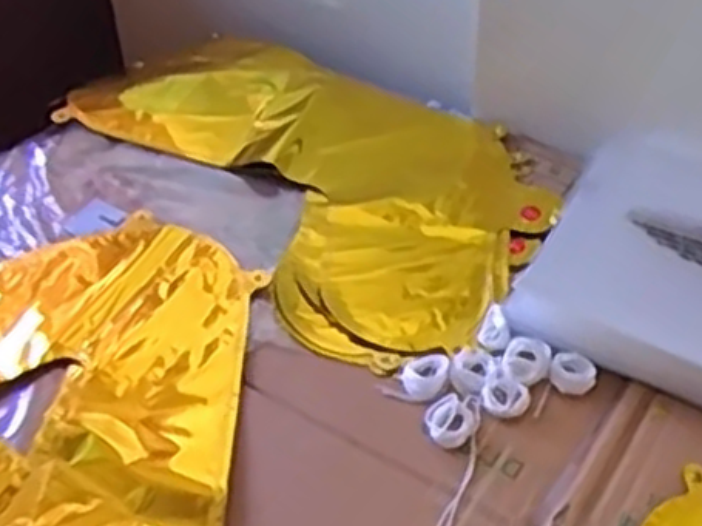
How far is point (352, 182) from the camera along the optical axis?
0.78 meters

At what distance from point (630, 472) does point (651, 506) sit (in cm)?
2.5

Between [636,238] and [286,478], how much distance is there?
0.29 meters

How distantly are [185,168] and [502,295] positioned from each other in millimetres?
274

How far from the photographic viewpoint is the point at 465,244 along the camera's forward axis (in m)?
0.71

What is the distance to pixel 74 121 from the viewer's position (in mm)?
829

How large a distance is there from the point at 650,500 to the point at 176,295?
323 mm

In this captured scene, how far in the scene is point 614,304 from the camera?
0.65 meters

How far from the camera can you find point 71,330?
2.168 ft

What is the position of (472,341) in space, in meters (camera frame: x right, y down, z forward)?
(0.078, 0.050, 0.645)

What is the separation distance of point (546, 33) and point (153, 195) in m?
0.32

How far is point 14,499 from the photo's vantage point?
569 millimetres

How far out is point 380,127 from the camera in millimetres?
833

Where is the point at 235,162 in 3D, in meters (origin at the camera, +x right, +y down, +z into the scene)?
(-0.088, -0.077, 0.787)

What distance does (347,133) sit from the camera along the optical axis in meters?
0.82

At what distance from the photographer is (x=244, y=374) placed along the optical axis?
633mm

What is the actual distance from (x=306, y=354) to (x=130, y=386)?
0.359ft

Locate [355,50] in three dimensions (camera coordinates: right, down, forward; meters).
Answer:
(0.007, -0.259, 1.238)
